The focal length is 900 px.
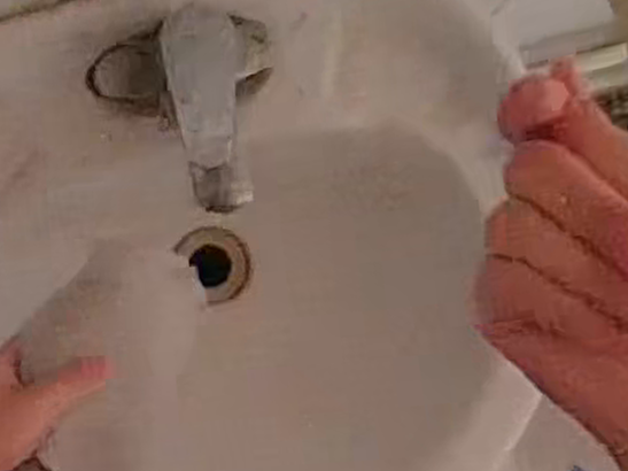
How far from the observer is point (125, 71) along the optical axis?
622mm

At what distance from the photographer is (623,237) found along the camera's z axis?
0.272 m

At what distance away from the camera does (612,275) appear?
0.276 m

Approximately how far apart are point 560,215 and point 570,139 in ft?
0.073

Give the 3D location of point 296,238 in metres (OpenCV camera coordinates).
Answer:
(-0.015, 0.002, 0.692)

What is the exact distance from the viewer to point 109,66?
0.617 metres

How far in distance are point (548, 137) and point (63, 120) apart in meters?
0.414

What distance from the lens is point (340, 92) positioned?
677 mm

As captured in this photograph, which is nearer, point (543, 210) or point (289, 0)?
point (543, 210)

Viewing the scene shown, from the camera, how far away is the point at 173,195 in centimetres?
64.9

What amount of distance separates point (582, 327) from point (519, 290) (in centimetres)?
2.1

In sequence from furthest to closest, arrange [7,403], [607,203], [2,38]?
[2,38] → [7,403] → [607,203]

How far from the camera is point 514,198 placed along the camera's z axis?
11.40 inches

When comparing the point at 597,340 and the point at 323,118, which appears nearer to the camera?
the point at 597,340

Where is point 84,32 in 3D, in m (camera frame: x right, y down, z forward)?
(-0.159, -0.141, 0.606)

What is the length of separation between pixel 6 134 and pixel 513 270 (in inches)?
16.65

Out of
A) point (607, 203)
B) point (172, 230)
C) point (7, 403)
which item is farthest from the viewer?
point (172, 230)

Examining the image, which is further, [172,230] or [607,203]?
[172,230]

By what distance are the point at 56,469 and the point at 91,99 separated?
0.917 feet

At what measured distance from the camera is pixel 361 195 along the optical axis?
0.693 metres

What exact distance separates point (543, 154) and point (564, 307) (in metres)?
0.046

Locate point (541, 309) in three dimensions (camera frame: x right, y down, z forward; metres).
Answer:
(0.067, 0.022, 0.294)

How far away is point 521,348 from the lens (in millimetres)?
306
